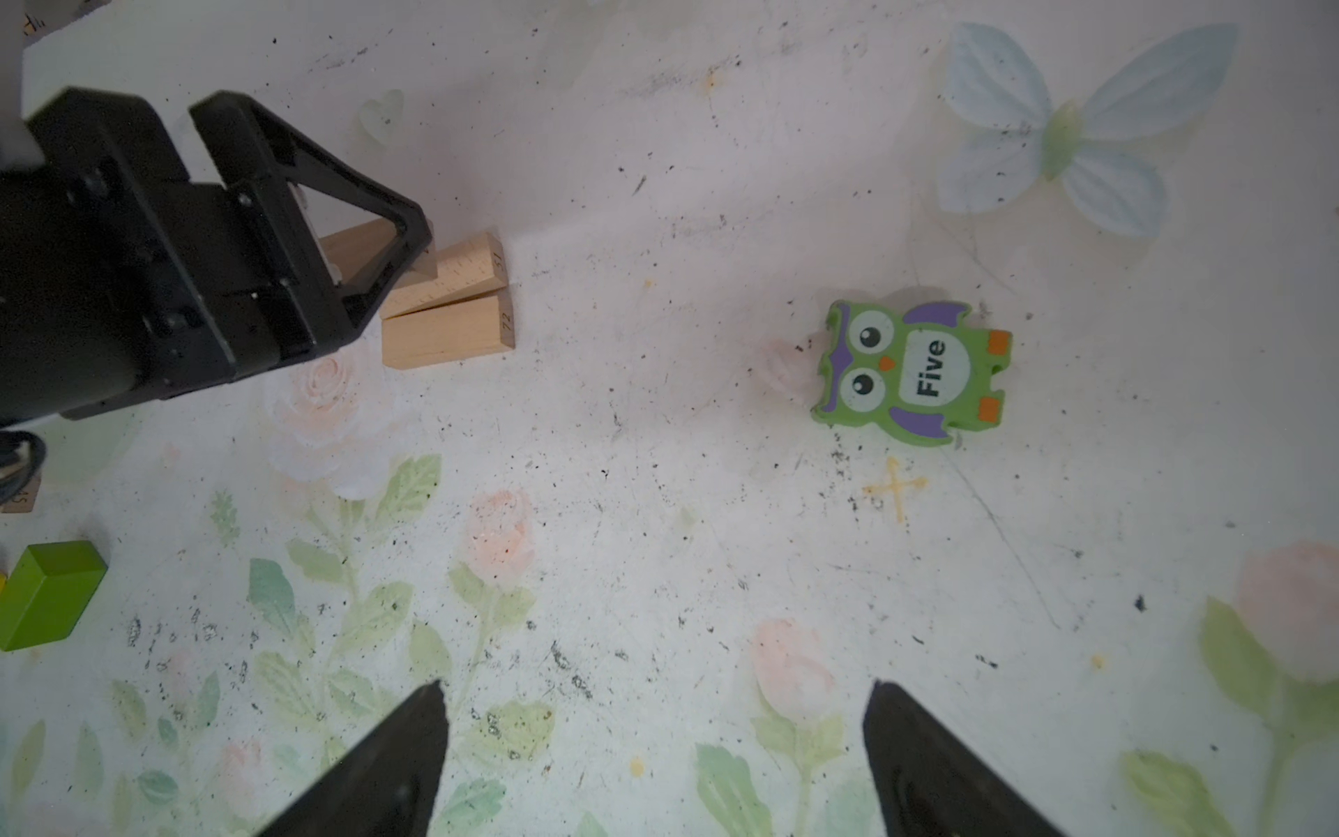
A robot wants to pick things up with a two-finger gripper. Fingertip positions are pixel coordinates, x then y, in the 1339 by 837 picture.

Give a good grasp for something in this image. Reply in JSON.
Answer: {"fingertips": [[888, 467], [915, 284]]}

